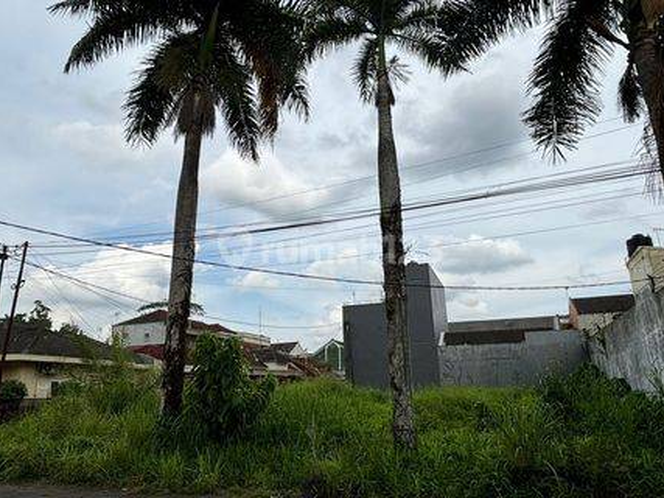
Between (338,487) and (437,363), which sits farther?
(437,363)

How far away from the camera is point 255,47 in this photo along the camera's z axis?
445 inches

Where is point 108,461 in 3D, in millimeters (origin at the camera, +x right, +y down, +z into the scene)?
(-3379, 3203, 7972)

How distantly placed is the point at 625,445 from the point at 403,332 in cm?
314

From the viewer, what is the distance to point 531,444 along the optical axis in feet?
19.4

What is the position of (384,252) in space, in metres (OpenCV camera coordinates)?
(0.82, 0.06, 8.28)

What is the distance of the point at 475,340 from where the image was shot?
3407 centimetres

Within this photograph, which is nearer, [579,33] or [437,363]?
[579,33]

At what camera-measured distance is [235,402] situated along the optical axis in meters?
8.40

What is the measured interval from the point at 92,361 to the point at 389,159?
11.4 m

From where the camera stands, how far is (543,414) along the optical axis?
27.9 ft

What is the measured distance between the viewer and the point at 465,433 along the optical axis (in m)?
8.41

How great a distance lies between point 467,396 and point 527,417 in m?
5.94

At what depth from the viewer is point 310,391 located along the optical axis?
13.0 metres

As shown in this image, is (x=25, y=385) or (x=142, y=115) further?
(x=25, y=385)

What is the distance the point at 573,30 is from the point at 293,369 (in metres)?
37.3

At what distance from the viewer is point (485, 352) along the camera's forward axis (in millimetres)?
21309

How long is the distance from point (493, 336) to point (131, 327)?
113 feet

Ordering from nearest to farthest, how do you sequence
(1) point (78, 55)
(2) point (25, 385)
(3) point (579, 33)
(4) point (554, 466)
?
1. (4) point (554, 466)
2. (3) point (579, 33)
3. (1) point (78, 55)
4. (2) point (25, 385)

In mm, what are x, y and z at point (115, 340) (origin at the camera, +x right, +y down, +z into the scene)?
(-6163, 2596, 15064)

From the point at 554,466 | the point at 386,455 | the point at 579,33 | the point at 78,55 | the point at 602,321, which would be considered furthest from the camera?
the point at 602,321

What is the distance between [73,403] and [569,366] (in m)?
17.4

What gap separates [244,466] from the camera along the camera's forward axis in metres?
7.67
